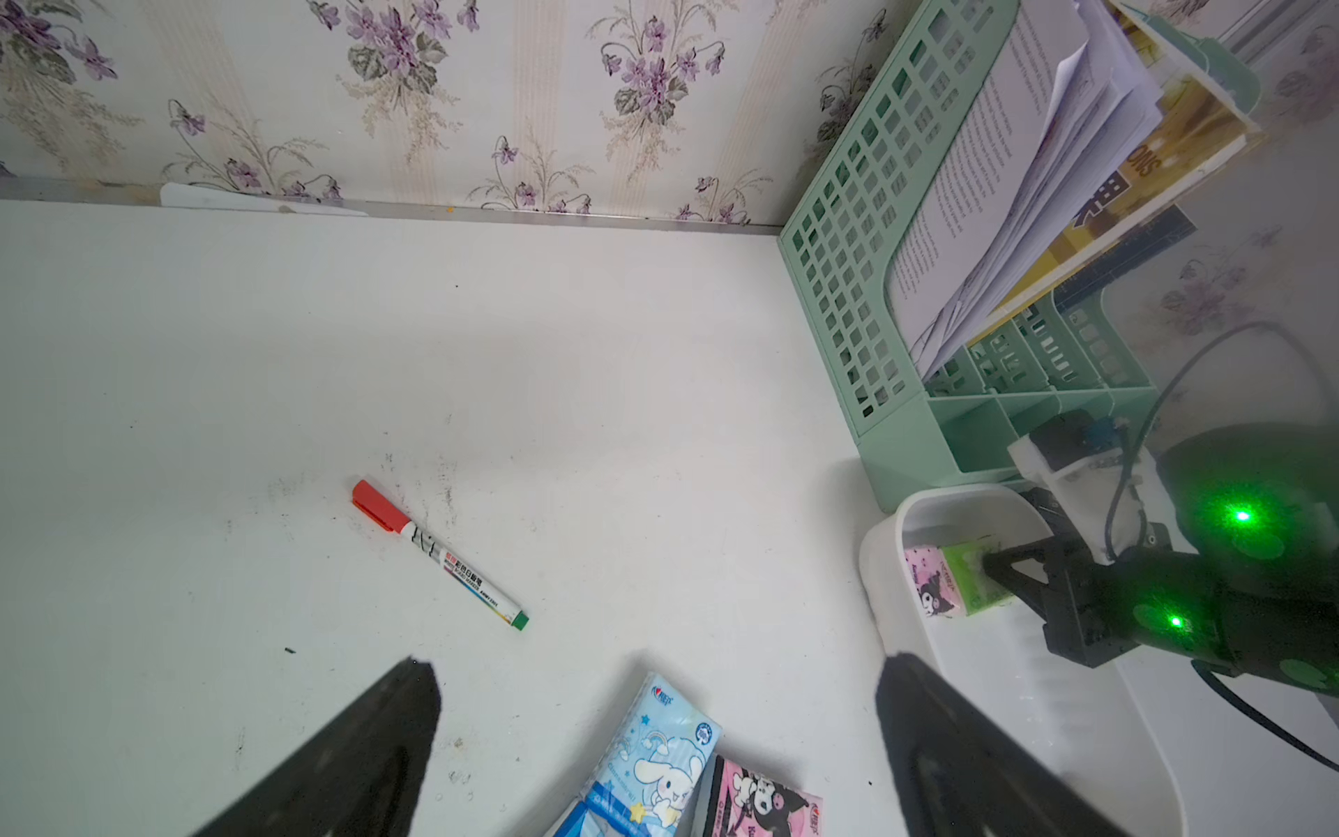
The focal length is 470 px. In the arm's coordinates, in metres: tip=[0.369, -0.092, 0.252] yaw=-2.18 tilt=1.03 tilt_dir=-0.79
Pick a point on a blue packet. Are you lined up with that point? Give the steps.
Blue packet: at (662, 760)
Spot straight below the gripper: (552, 698)
Gap right in the image ~ 0.065 m
Gap up in the image ~ -0.030 m
Image right, in the arm's axes = (cos(yaw), sin(yaw)) = (cos(-2.18), sin(-2.18)) = (-0.572, -0.820)
Image up, in the arm's axes = (-sin(yaw), cos(yaw)) = (0.820, -0.572)
Move = gap right * image right + gap up * image up = 0.065 * (-0.572, -0.820) + (-0.030) * (0.820, -0.572) = (-0.062, -0.036) m
Target = tip + move = (0.369, -0.092) + (-0.062, -0.036) = (0.307, -0.128) m
Distance to move = sqrt((-0.062)**2 + (-0.036)**2) = 0.072 m
Lined up (within 0.02 m)? 0.072 >= 0.02, so no
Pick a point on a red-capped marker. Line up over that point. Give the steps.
Red-capped marker: at (438, 554)
Spot straight below the gripper: (552, 698)
Gap right in the image ~ -0.085 m
Gap up in the image ~ 0.078 m
Image right, in the arm's axes = (cos(yaw), sin(yaw)) = (cos(-2.18), sin(-2.18)) = (-0.572, -0.820)
Image up, in the arm's axes = (-sin(yaw), cos(yaw)) = (0.820, -0.572)
Move = gap right * image right + gap up * image up = -0.085 * (-0.572, -0.820) + 0.078 * (0.820, -0.572) = (0.113, 0.025) m
Target = tip + move = (0.369, -0.092) + (0.113, 0.025) = (0.482, -0.067) m
Distance to move = sqrt(0.113**2 + 0.025**2) = 0.116 m
Lined up already (within 0.02 m)? 0.116 >= 0.02, so no
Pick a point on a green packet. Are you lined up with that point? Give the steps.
Green packet: at (974, 579)
Spot straight below the gripper: (552, 698)
Gap right in the image ~ 0.332 m
Gap up in the image ~ 0.080 m
Image right, in the arm's axes = (cos(yaw), sin(yaw)) = (cos(-2.18), sin(-2.18)) = (-0.572, -0.820)
Image up, in the arm's axes = (-sin(yaw), cos(yaw)) = (0.820, -0.572)
Move = gap right * image right + gap up * image up = 0.332 * (-0.572, -0.820) + 0.080 * (0.820, -0.572) = (-0.124, -0.318) m
Target = tip + move = (0.369, -0.092) + (-0.124, -0.318) = (0.245, -0.410) m
Distance to move = sqrt((-0.124)**2 + (-0.318)**2) = 0.341 m
Lined up (within 0.02 m)? 0.341 >= 0.02, so no
